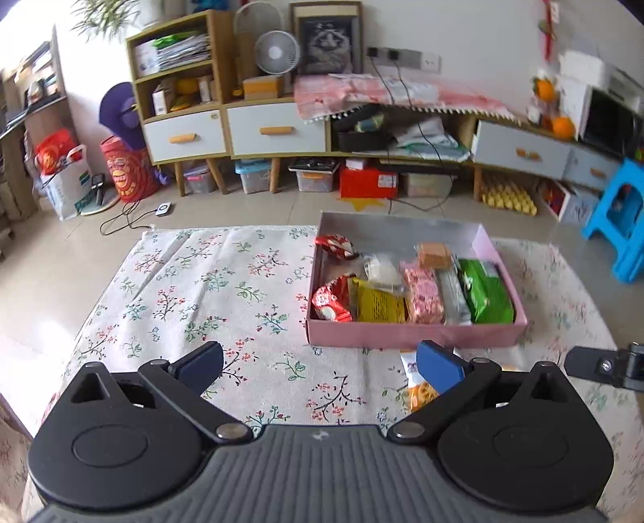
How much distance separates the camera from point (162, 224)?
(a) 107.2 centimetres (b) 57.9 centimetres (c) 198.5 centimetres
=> a
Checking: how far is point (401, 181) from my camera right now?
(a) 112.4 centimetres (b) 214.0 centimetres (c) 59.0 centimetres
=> a
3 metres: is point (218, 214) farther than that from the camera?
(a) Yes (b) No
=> b
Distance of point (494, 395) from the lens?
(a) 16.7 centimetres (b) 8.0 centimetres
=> b
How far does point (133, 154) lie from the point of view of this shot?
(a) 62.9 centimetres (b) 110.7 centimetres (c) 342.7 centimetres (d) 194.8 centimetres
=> b
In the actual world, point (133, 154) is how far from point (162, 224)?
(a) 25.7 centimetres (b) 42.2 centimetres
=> b
